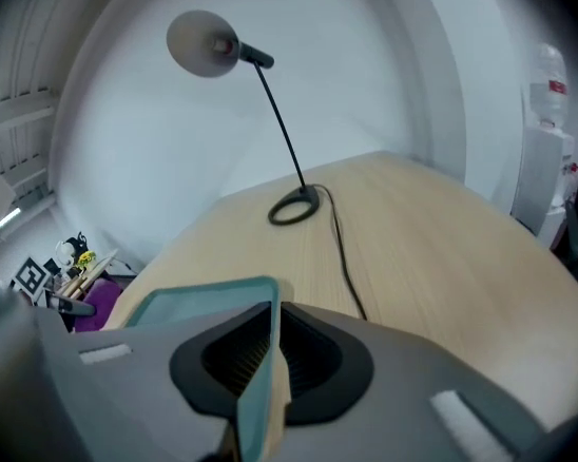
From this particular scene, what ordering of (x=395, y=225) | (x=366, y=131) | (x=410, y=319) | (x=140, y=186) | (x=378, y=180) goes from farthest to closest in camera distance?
(x=140, y=186) → (x=366, y=131) → (x=378, y=180) → (x=395, y=225) → (x=410, y=319)

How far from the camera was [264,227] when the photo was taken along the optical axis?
1.336 feet

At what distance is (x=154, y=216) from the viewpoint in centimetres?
111.2

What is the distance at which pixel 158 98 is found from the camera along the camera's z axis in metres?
0.605

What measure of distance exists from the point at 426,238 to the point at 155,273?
660mm

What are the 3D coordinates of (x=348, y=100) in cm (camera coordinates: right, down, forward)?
(27.7, -58.7, 57.6)

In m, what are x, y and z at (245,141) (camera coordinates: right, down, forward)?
(-0.229, -0.473, 0.754)

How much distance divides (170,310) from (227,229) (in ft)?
0.948

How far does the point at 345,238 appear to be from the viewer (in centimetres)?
26.6

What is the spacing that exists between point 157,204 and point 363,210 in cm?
141.9

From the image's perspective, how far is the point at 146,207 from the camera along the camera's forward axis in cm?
106.5

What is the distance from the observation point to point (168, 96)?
603 millimetres

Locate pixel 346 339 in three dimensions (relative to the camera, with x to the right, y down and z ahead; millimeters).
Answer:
(27, 49, 63)

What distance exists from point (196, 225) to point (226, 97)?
66.4 cm

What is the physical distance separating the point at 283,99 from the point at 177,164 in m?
0.760

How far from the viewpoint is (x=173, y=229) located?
1167mm

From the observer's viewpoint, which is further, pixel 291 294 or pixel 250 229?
pixel 250 229

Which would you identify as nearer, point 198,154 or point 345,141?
point 345,141

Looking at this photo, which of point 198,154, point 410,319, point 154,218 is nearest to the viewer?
point 410,319

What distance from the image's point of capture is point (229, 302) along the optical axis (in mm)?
229

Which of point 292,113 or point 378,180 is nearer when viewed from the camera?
point 378,180

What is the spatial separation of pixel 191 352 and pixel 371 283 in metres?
0.195

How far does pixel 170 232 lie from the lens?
119.4cm
